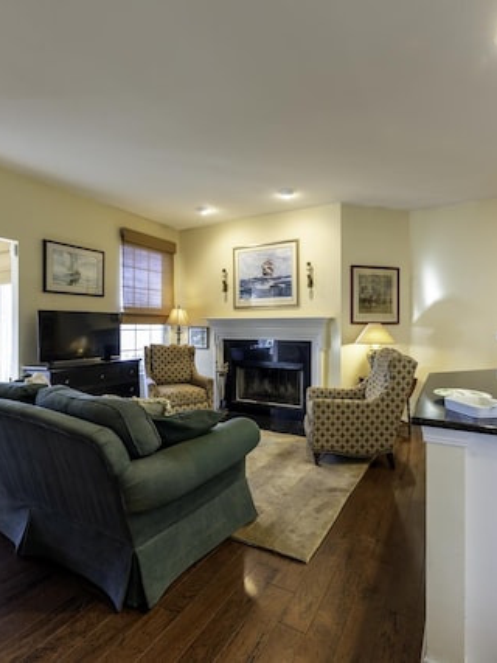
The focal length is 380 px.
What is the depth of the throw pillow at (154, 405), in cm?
206.8
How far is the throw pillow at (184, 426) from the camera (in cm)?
198.5
